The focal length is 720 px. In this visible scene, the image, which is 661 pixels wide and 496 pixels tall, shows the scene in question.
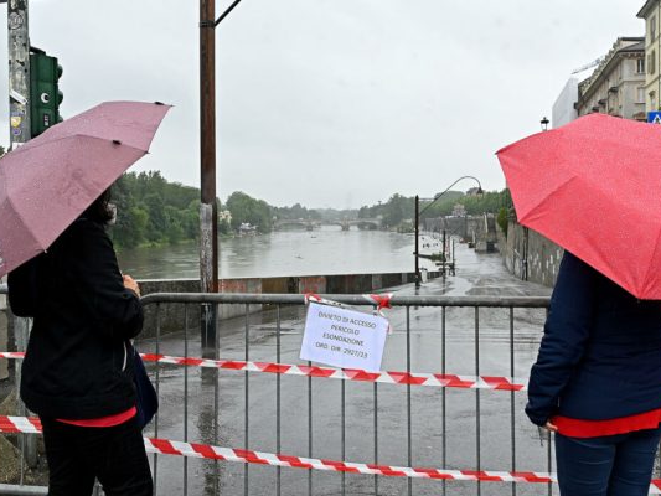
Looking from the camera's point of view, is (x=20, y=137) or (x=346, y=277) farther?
(x=346, y=277)

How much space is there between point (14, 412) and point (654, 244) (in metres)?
5.61

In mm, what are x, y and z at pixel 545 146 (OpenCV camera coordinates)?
(843, -397, 2837)

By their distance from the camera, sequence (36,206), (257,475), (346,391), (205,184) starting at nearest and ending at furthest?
(36,206)
(257,475)
(346,391)
(205,184)

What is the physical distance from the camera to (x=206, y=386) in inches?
355

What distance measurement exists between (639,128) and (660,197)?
51 cm

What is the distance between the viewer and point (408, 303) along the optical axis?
3993 millimetres

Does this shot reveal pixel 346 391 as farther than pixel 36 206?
Yes

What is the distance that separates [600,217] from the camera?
252 cm

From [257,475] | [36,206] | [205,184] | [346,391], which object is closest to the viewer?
[36,206]

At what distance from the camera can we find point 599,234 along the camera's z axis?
2.49 m

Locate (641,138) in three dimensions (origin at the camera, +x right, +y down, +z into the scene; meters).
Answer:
(1.21, -0.43, 2.80)

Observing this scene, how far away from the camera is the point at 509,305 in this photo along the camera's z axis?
13.0ft

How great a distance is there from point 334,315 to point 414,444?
2.87m

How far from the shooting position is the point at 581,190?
259cm

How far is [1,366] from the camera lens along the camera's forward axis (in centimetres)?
842

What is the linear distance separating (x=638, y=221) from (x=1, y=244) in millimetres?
2204

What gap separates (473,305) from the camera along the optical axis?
395cm

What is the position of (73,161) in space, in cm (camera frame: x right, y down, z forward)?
(-95, -32, 268)

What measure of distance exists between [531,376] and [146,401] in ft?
5.32

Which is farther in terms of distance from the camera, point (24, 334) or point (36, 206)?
point (24, 334)

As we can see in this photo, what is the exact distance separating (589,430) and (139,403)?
1.82 meters

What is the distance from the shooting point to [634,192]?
8.37ft
